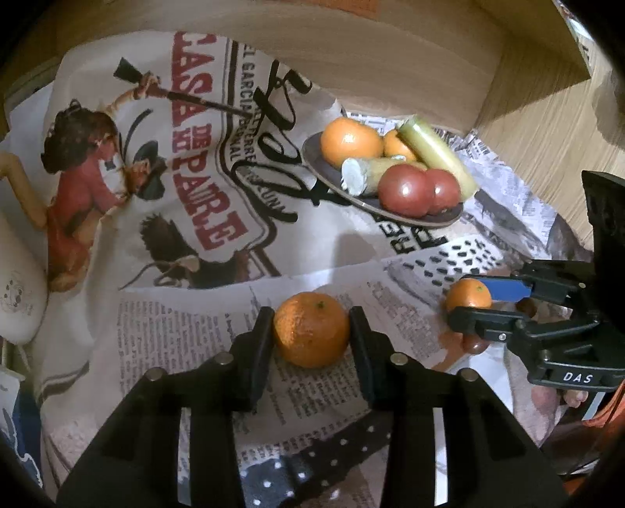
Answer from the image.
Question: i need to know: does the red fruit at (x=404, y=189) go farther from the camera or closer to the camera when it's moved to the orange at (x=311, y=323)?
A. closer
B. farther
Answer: A.

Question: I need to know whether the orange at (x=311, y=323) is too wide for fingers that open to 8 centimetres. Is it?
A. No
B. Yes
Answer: A.

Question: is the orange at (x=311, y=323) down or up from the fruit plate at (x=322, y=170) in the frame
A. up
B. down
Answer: B.

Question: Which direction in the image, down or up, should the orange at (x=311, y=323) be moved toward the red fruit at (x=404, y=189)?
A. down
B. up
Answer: B.

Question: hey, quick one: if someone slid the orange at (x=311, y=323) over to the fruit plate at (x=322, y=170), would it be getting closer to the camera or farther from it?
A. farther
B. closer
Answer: A.

